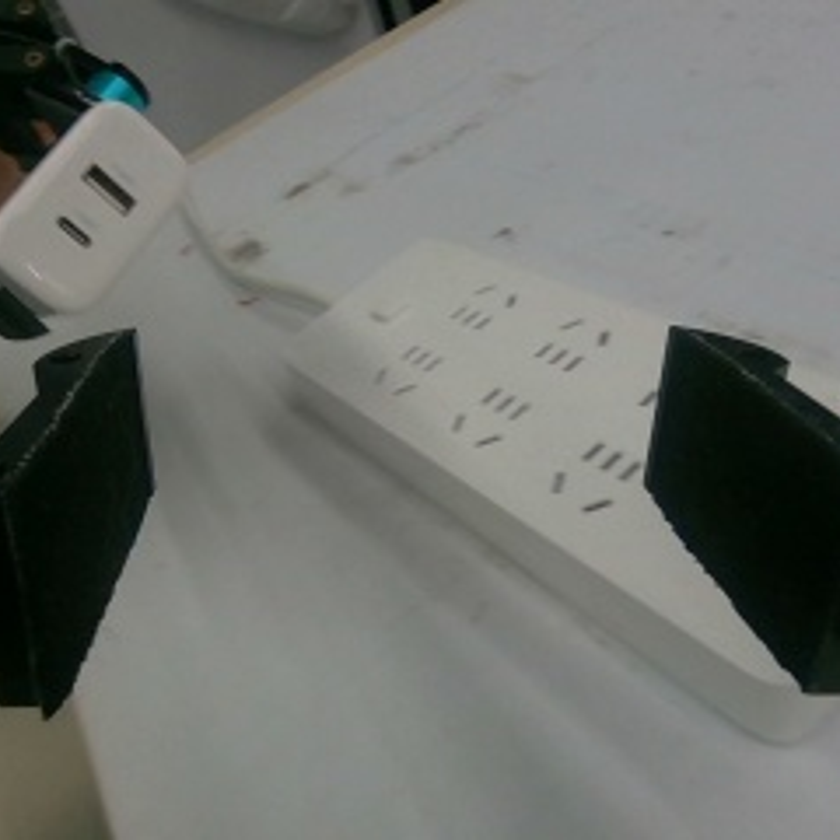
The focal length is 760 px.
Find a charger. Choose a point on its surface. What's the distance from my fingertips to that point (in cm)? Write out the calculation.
Where the fingertips would meet: pixel (398, 463), depth ≈ 11.2 cm
Charger: pixel (89, 204), depth ≈ 17.4 cm
Ahead = object depth - fingertip depth = 17.4 - 11.2 = 6.2 cm
Right of the fingertips ≈ -6.6 cm
Down from the fingertips ≈ -5.6 cm
Distance = √(ahead² + right² + down²) = √(6.2² + (-6.6)² + (-5.6)²) = 10.6 cm
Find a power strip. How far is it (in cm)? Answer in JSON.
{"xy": [470, 365], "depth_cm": 26.2}
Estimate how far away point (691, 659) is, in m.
0.179
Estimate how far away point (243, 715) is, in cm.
23.2
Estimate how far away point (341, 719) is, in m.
0.220
